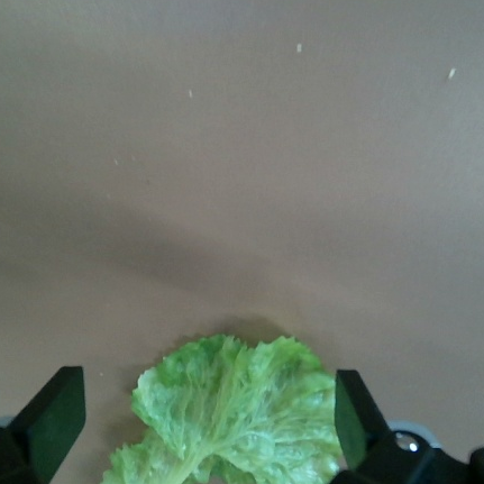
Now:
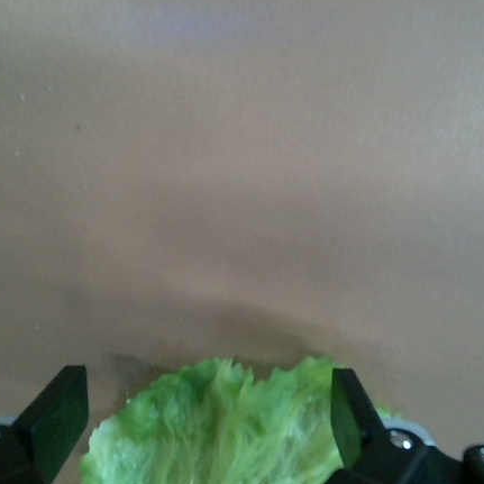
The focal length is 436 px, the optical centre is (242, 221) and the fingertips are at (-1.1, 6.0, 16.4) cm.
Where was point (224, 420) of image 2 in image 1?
[226, 375]
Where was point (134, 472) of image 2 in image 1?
[164, 405]
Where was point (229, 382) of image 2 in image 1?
[231, 350]
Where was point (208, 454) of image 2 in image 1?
[214, 397]
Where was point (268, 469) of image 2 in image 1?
[252, 408]
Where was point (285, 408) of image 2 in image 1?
[266, 369]
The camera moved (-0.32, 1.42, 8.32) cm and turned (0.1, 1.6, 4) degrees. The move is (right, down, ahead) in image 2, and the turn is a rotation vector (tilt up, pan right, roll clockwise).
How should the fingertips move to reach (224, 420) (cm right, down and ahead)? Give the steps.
Same point in image 1: (226, 375)
Lens distortion: small
With the camera's turn undone = (226, 375) rotated by (-0.1, -1.6, -4) degrees = (225, 377)
Shift in y = 377 - 420 = -43 px
Pixels from centre = 377 - 221 = 156 px
Depth = (focal length * move down - pixels from centre * move ahead) / shift = (436 * 1.42 - 156 * 8.32) / (-43) = (619.12 - 1297.92) / (-43) = -678.8 / (-43) = 15.8 cm
Right of the camera = (x - centre x) * depth / focal length = (224 - 242) * 15.8 / 436 = -0.7 cm
Down from the camera = (y - centre y) * depth / focal length = (420 - 221) * 15.8 / 436 = 7.2 cm
From the fingertips = (right, down, depth) - fingertips = (-0.7, 7.2, 15.8) - (-1.1, 6.0, 16.4) = (0.4, 1.2, -0.6) cm
If I closed now, would that point be between the fingertips? maybe
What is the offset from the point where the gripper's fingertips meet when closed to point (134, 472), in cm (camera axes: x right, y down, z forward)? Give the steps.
Same point in image 1: (164, 405)
Lens distortion: small
With the camera's turn undone = (164, 405) rotated by (-0.1, -1.6, -4) degrees = (164, 412)
Shift in y = 412 - 472 = -60 px
Pixels from centre = 412 - 221 = 191 px
Depth = (focal length * move down - pixels from centre * move ahead) / shift = (436 * 1.42 - 191 * 8.32) / (-60) = (619.12 - 1589.12) / (-60) = -970 / (-60) = 16.2 cm
Right of the camera = (x - centre x) * depth / focal length = (134 - 242) * 16.2 / 436 = -4.0 cm
Down from the camera = (y - centre y) * depth / focal length = (472 - 221) * 16.2 / 436 = 9.3 cm
From the fingertips = (right, down, depth) - fingertips = (-4.0, 9.3, 16.2) - (-1.1, 6.0, 16.4) = (-2.9, 3.3, -0.2) cm
If I closed now, would that point be between the fingertips? no
